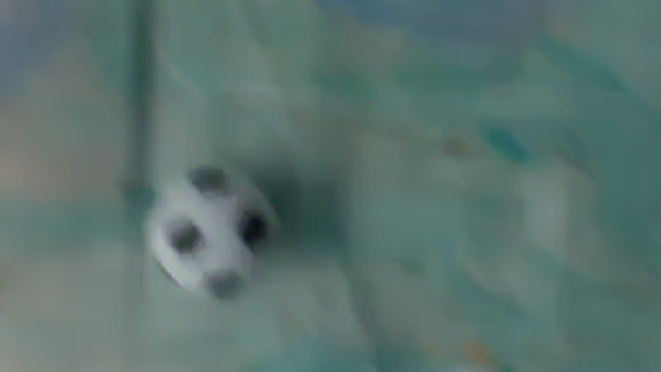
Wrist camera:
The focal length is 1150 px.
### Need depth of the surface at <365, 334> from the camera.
Around 0.338 m.

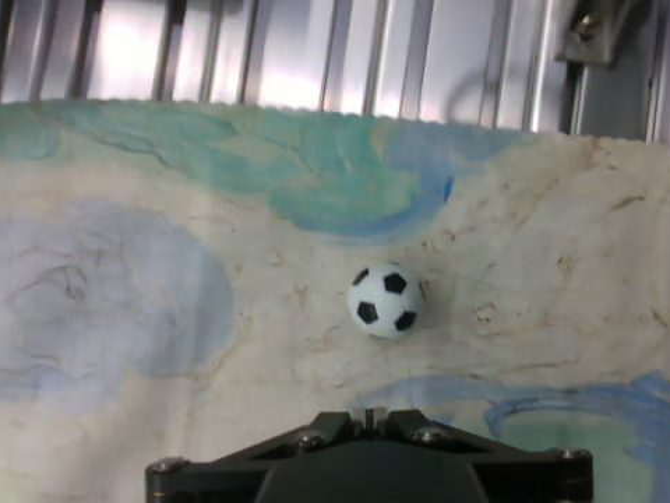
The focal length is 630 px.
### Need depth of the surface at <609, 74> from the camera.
Around 0.306 m.

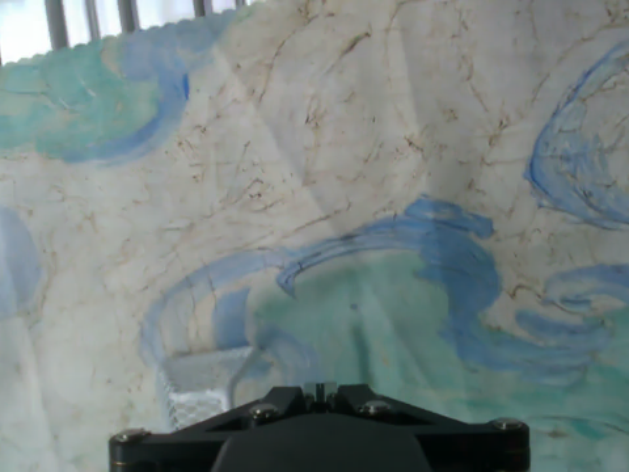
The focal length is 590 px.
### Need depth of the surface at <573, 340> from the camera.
Around 0.287 m.

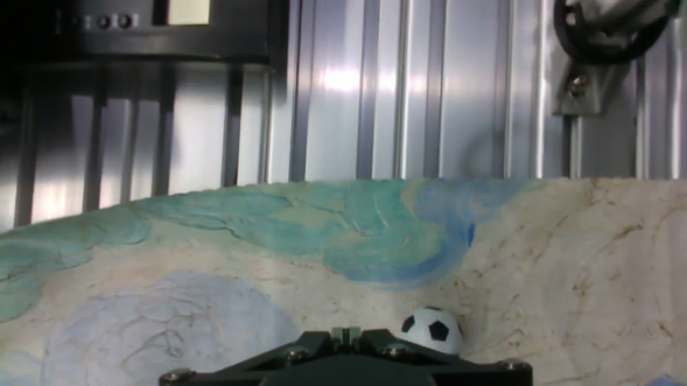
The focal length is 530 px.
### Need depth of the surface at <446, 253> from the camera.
Around 0.301 m.

